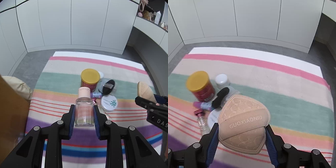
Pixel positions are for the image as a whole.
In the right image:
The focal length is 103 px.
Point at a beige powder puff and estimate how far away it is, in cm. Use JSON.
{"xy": [243, 126], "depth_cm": 10.3}
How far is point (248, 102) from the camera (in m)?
0.116
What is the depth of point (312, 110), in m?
0.218
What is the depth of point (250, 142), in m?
0.100
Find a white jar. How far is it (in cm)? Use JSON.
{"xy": [222, 81], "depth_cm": 24.9}
